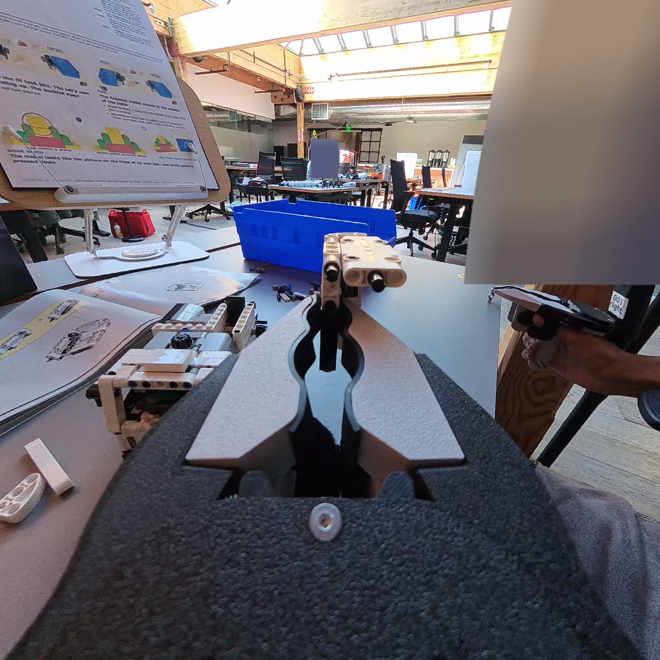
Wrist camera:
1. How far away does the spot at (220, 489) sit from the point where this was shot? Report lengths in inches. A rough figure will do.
Its depth is about 2 in.
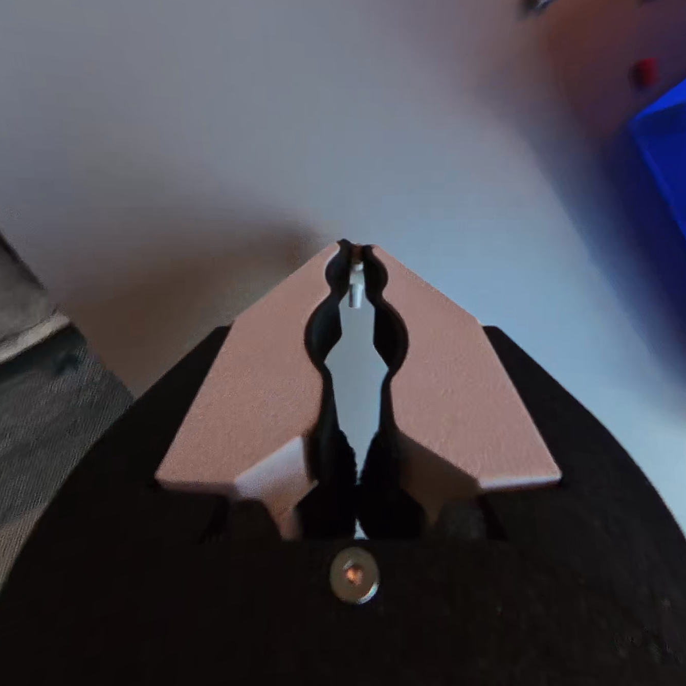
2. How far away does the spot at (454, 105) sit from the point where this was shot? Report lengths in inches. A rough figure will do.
Its depth is about 6 in.
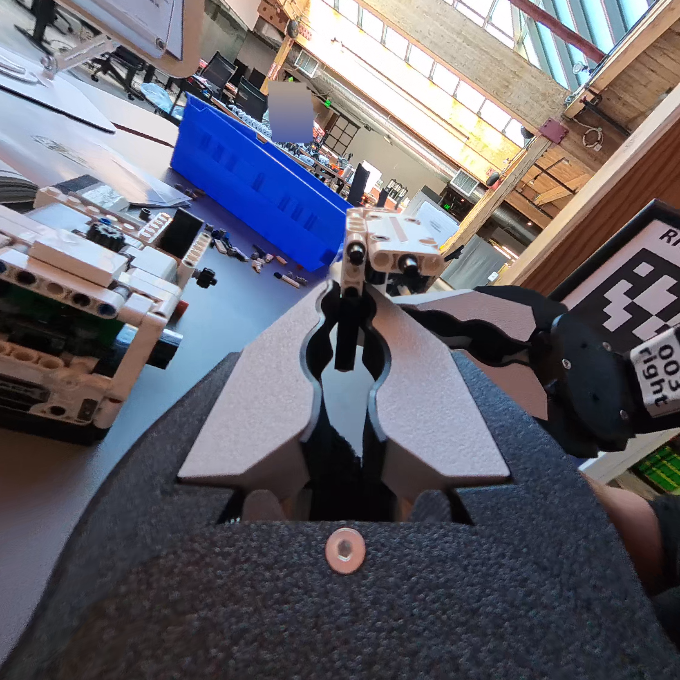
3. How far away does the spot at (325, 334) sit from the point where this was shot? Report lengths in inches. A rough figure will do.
Its depth is about 4 in.
